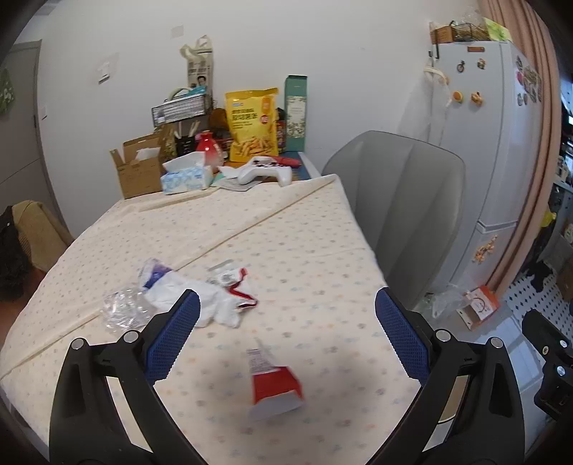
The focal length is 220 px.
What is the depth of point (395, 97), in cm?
88.1
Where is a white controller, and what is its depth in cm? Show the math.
Location: (259, 165)
Edges: (241, 170), (292, 172)
Apparent size = √((292 - 241)² + (172 - 170)²) = 51 px
Real size ≈ 14.5 cm
Depth = focal length × real size / apparent size = 220 × 14.5 / 51 = 62.5 cm
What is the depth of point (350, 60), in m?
0.79
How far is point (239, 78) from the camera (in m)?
0.81
